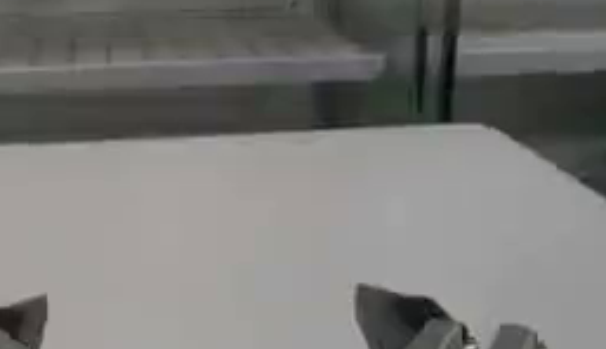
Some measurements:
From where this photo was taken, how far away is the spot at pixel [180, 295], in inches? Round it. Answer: 16in.
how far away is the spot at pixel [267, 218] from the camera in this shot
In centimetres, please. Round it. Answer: 51cm.
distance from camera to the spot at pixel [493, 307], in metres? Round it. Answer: 0.42m.
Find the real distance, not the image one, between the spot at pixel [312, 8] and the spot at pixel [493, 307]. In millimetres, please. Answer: 1205mm.
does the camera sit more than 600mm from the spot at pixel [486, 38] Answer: Yes.
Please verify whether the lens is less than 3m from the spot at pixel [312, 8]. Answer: Yes.
